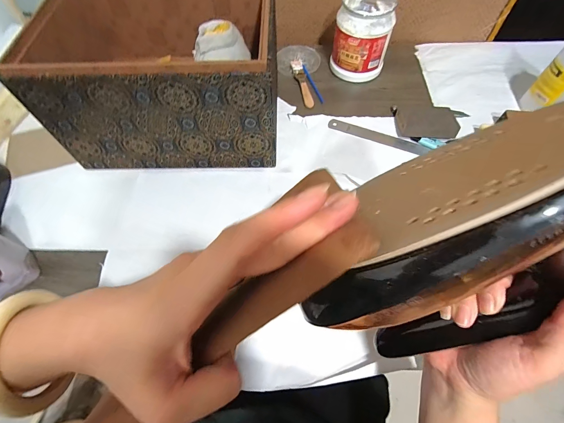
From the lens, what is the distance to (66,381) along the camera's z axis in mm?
219

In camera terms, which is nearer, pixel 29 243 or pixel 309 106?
pixel 29 243

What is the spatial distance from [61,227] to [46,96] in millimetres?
243

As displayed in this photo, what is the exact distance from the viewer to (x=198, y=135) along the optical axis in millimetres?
471

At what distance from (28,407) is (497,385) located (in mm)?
313

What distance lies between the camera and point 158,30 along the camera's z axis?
0.564 meters

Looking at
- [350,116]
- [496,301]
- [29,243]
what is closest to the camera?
[496,301]

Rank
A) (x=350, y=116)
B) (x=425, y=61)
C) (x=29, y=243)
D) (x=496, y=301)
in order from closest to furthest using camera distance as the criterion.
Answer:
(x=496, y=301) → (x=29, y=243) → (x=350, y=116) → (x=425, y=61)

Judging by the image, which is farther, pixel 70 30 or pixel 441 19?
pixel 441 19

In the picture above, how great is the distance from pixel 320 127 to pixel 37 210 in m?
0.534

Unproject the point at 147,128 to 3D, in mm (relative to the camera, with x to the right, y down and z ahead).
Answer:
(-206, -128, 458)

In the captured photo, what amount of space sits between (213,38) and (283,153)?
21.7 centimetres

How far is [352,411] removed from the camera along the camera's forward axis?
17.96 inches

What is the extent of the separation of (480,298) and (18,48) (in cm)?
60.1

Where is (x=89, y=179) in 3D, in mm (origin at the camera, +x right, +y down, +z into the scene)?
(-388, -64, 598)

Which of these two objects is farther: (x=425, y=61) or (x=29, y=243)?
(x=425, y=61)

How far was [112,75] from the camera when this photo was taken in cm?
38.1

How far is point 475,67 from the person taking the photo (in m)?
0.668

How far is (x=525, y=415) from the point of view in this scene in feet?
3.402

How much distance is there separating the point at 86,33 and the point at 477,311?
2.266 feet

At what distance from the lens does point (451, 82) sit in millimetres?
647

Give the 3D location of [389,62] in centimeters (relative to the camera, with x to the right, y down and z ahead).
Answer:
(24.8, -34.4, 68.7)

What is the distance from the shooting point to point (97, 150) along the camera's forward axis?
495 mm
